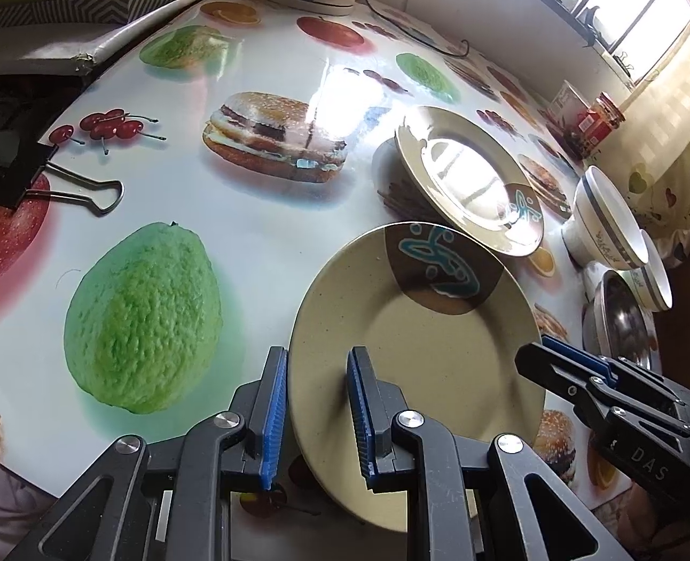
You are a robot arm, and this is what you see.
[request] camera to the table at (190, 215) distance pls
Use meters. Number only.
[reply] 0.151
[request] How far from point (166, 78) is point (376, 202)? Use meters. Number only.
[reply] 0.183
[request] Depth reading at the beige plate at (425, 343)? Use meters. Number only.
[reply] 0.151
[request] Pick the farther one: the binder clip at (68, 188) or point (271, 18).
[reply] point (271, 18)
